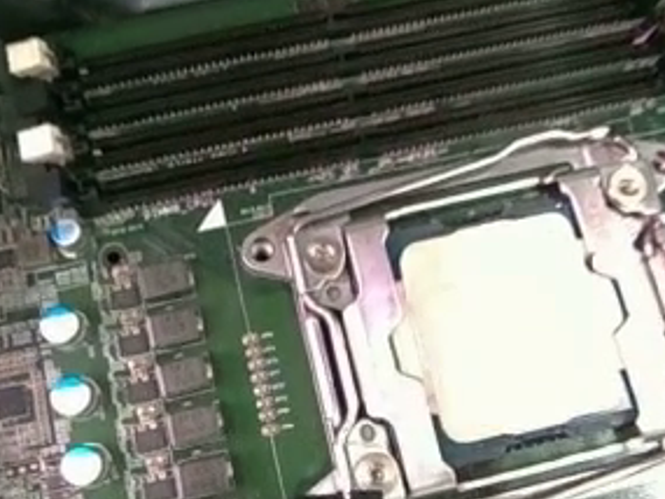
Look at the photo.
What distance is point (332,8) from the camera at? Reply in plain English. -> It's about 0.215 meters away.
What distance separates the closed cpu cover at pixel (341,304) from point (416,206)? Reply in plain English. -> approx 0.027 meters
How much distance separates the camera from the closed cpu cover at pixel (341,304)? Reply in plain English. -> About 0.200 meters.
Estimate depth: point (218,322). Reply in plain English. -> The depth is 0.202 meters.
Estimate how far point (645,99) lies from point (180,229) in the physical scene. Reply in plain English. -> approx 0.112 meters
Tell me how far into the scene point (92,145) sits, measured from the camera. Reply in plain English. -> 0.201 meters or so.
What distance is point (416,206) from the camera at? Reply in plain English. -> About 0.203 meters from the camera.
